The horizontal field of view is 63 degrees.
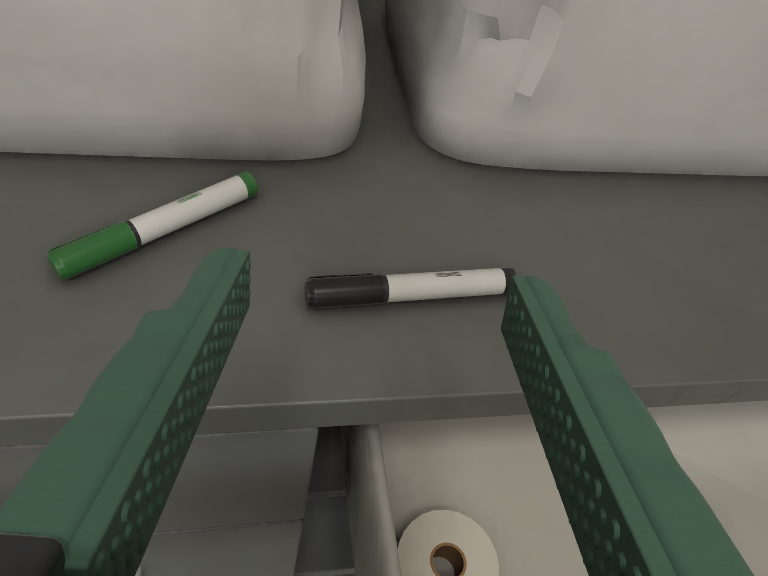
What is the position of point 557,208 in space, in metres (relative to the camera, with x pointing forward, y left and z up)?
(0.476, -0.133, 0.061)

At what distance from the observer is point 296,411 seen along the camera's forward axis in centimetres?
34.2

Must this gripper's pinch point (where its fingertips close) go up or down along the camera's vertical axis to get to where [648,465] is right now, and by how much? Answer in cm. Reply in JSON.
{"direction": "down", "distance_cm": 2.7}

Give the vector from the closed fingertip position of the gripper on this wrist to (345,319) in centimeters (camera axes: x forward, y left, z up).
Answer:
(20.9, 2.2, -1.8)

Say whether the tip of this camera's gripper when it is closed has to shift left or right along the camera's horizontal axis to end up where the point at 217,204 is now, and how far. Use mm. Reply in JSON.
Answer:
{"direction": "left", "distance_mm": 107}

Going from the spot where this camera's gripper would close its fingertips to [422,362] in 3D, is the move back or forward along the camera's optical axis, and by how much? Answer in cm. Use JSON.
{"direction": "forward", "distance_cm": 19.8}

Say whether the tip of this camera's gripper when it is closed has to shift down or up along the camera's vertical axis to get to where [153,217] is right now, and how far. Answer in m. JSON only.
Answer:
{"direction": "up", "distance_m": 0.044}

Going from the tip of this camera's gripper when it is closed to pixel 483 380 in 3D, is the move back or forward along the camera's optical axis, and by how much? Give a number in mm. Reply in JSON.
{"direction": "forward", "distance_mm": 197}

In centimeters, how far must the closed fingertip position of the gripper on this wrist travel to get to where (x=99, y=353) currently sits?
22.9

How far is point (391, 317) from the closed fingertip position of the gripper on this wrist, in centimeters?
21.6

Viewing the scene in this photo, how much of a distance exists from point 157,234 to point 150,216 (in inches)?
0.46

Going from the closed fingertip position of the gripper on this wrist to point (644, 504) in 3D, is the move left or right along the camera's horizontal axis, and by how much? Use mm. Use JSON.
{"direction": "right", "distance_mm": 39}

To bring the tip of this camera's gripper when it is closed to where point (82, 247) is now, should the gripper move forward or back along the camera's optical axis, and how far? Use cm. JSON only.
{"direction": "forward", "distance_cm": 18.9}

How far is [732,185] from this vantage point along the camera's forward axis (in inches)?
21.01

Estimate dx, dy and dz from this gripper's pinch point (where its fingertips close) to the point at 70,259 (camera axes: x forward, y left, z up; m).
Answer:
(0.185, 0.176, 0.017)

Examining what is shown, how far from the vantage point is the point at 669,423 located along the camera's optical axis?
561 mm

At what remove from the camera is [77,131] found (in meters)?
0.412

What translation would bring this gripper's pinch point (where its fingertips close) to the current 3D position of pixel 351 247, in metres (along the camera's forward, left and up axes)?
(0.247, 0.020, 0.028)

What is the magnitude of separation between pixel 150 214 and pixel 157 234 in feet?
0.042

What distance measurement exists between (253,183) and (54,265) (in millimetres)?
133
